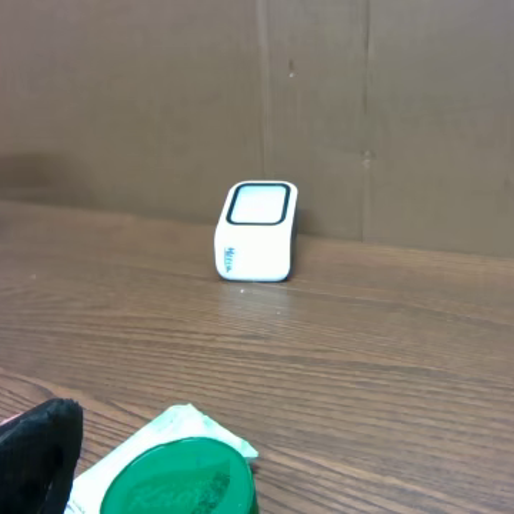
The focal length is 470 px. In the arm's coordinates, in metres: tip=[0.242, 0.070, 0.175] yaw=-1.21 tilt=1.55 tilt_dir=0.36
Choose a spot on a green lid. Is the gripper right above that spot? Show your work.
Green lid: pixel (187, 477)
Where the gripper would land: below the image
Offset right in the image ≈ -0.055 m
Offset up in the image ≈ 0.074 m
Image right, in the arm's axes = (cos(yaw), sin(yaw)) = (cos(-1.21), sin(-1.21)) = (0.353, -0.936)
Image up, in the arm's axes = (-sin(yaw), cos(yaw)) = (0.936, 0.353)
Move = offset right · image right + offset up · image up = -0.055 · (0.353, -0.936) + 0.074 · (0.936, 0.353) = (0.050, 0.078) m
Target = tip + move = (0.242, 0.070) + (0.050, 0.078) = (0.292, 0.148) m
Length of the move = √(0.050² + 0.078²) = 0.093 m
Lined up (within 0.02 m)? 0.093 ≥ 0.02, so no
